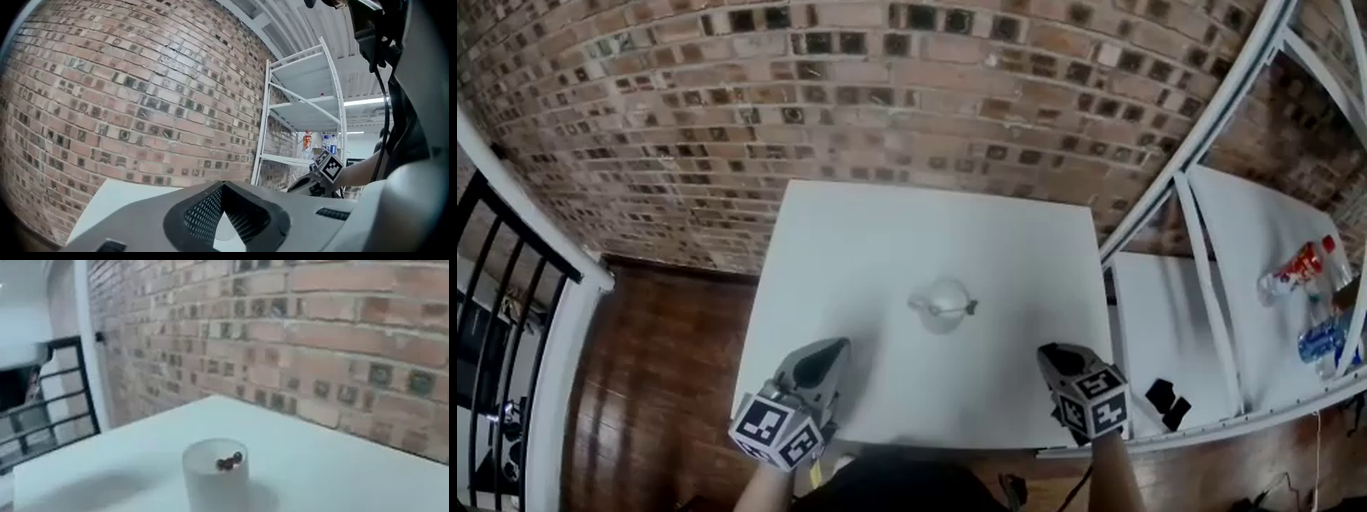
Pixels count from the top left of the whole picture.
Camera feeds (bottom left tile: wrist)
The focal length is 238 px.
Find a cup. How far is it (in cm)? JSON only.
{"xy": [215, 482], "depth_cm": 26.4}
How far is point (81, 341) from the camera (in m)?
1.431
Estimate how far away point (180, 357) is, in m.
0.919
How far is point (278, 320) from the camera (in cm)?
57.3
